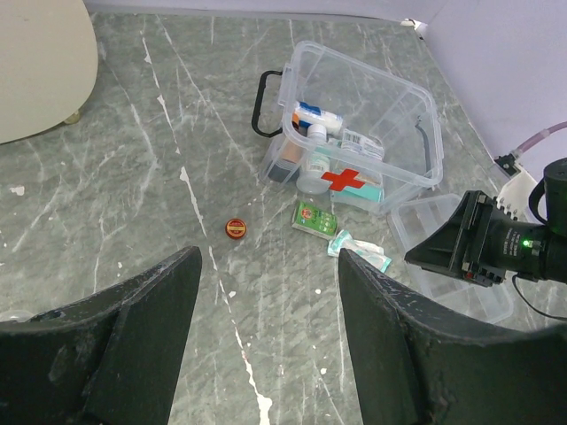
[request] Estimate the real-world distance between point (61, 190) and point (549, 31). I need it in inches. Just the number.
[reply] 32.3
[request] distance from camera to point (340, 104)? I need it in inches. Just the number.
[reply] 21.2
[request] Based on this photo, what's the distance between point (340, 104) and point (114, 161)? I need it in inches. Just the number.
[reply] 13.2
